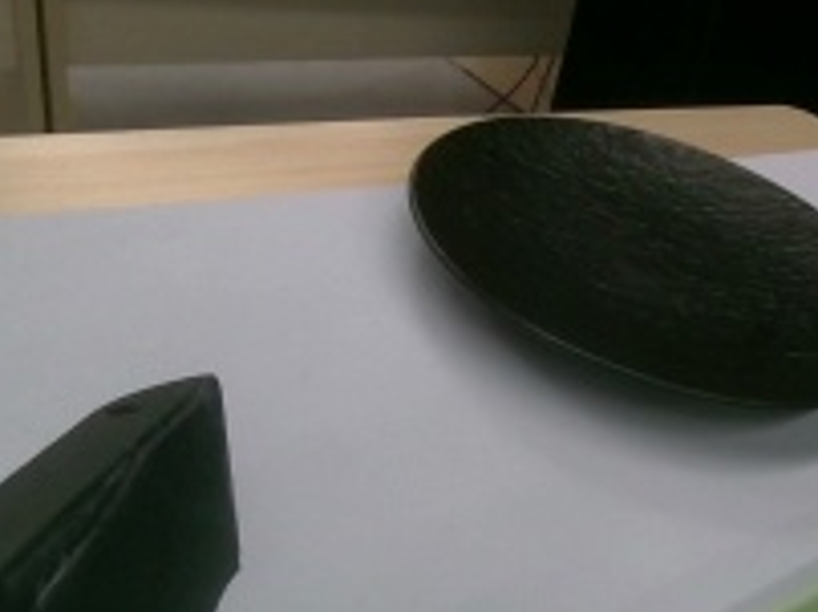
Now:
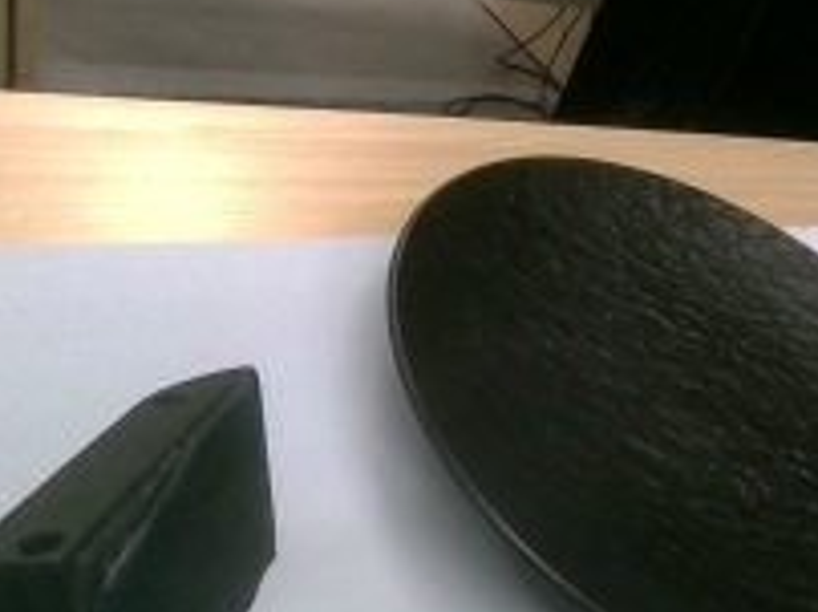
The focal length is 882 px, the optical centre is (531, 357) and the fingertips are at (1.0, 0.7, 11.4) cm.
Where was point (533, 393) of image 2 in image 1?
[519, 257]
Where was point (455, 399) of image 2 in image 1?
[468, 255]
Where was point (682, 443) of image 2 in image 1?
[631, 283]
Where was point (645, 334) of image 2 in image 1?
[600, 224]
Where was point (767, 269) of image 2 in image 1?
[694, 178]
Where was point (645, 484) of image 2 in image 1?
[604, 305]
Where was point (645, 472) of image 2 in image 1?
[604, 299]
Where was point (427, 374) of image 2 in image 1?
[447, 244]
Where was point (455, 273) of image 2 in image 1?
[453, 191]
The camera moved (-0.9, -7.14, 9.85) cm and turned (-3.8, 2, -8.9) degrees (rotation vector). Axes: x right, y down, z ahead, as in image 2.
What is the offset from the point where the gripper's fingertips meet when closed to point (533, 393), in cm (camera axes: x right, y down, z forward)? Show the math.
In image 1: (519, 257)
Lens distortion: small
Corrected for the turn = (519, 257) rotated by (3.8, -2, 8.9) degrees = (508, 194)
Disparity in y = 194 - 393 = -199 px
Pixels from centre = 194 - 357 = -163 px
Depth = (focal length · move down - pixels from centre · move ahead) / disparity = (882 · (-7.14) - (-163) · 9.85) / (-199) = (-6297.48 - (-1605.55)) / (-199) = -4691.93 / (-199) = 23.6 cm
Right of the camera = (x - centre x) · depth / focal length = (533 - 531) · 23.6 / 882 = 0.1 cm
Down from the camera = (y - centre y) · depth / focal length = (393 - 357) · 23.6 / 882 = 1.0 cm
Offset = (right, down, depth) - fingertips = (0.1, 1.0, 23.6) - (1.0, 0.7, 11.4) = (-0.9, 0.3, 12.2) cm
If I closed now, would that point be between the fingertips? no
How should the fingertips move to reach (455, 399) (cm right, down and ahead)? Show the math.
In image 1: (468, 255)
Lens distortion: small
Corrected for the turn = (468, 255) rotated by (3.8, -2, 8.9) degrees = (458, 184)
Disparity in y = 184 - 399 = -215 px
Pixels from centre = 184 - 357 = -173 px
Depth = (focal length · move down - pixels from centre · move ahead) / disparity = (882 · (-7.14) - (-173) · 9.85) / (-215) = (-6297.48 - (-1704.05)) / (-215) = -4593.43 / (-215) = 21.4 cm
Right of the camera = (x - centre x) · depth / focal length = (455 - 531) · 21.4 / 882 = -1.8 cm
Down from the camera = (y - centre y) · depth / focal length = (399 - 357) · 21.4 / 882 = 1.0 cm
Offset = (right, down, depth) - fingertips = (-1.8, 1.0, 21.4) - (1.0, 0.7, 11.4) = (-2.8, 0.3, 10.0) cm
If I closed now, would that point be between the fingertips? no
